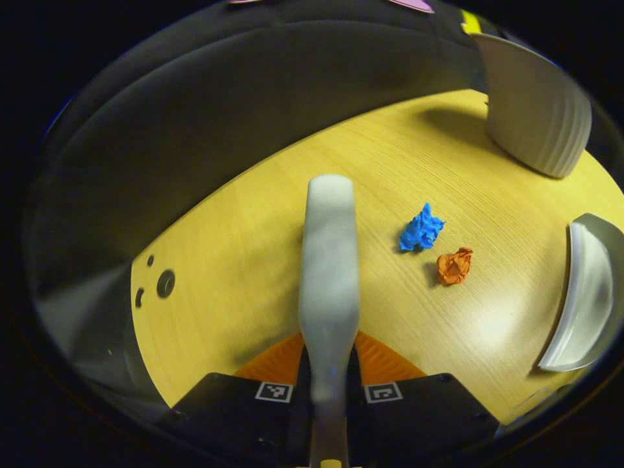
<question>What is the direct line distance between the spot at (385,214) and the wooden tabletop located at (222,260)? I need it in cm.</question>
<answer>19.4</answer>
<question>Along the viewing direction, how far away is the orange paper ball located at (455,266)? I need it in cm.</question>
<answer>13.4</answer>
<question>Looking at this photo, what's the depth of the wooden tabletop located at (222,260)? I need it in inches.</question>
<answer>9.2</answer>
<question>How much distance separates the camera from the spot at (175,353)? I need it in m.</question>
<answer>0.180</answer>
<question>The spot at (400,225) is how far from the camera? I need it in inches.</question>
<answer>7.4</answer>
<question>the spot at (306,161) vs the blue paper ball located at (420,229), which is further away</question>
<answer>spot at (306,161)</answer>
